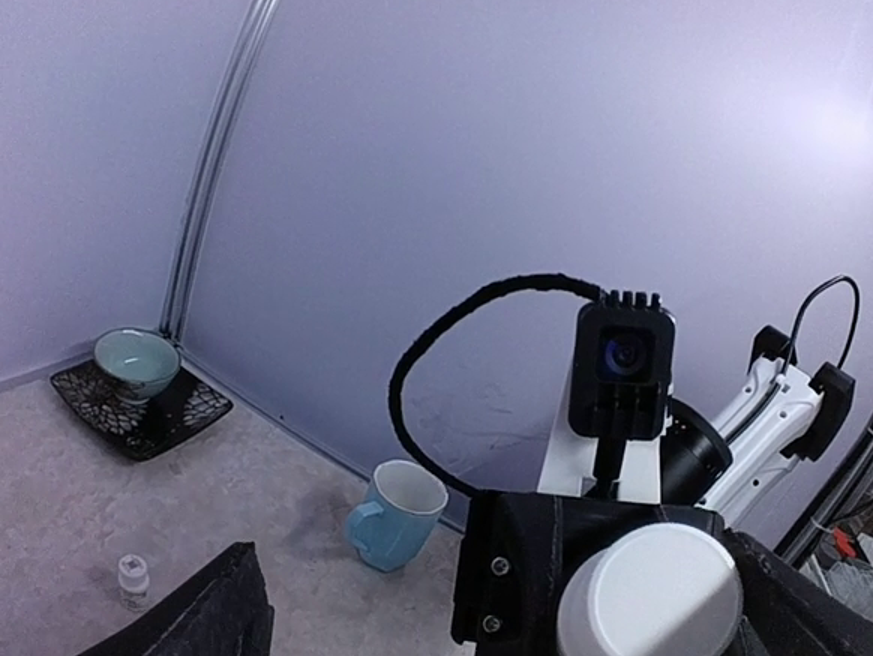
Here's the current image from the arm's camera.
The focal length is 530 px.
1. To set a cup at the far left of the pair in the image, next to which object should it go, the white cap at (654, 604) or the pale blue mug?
The pale blue mug.
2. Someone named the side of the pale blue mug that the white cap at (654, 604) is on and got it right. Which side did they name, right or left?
Right.
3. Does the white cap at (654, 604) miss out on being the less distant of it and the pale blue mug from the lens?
No.
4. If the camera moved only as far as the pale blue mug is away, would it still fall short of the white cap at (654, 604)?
No.
